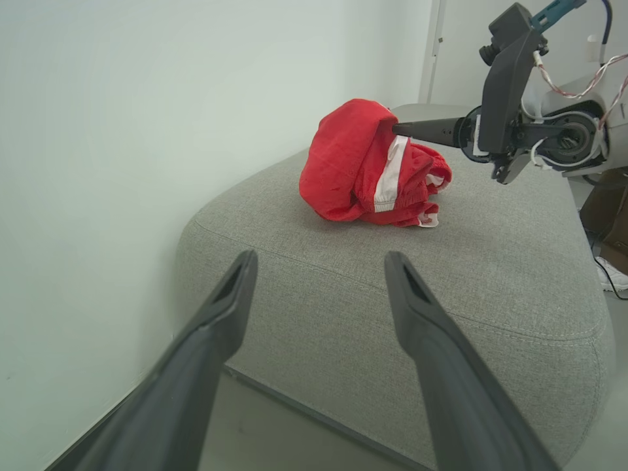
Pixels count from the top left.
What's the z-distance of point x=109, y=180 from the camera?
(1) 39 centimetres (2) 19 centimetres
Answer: 1
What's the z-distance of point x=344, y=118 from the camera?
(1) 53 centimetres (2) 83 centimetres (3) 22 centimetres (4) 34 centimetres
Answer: 4
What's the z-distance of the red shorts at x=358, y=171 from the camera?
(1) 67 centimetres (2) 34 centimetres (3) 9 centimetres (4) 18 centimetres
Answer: 2
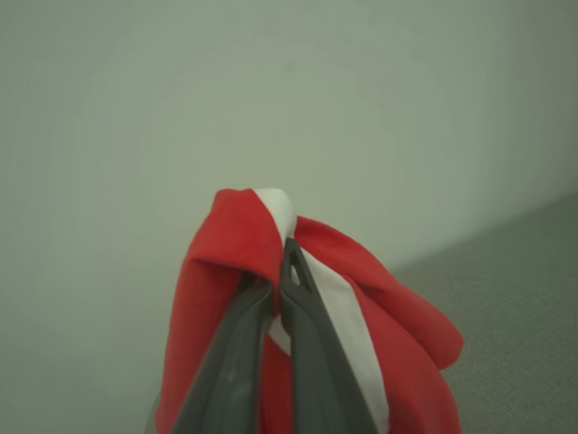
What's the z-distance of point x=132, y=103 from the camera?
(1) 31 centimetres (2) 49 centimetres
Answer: 1
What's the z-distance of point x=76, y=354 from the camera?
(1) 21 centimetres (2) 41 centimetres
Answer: 2
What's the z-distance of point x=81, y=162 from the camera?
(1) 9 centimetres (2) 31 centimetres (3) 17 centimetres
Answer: 2
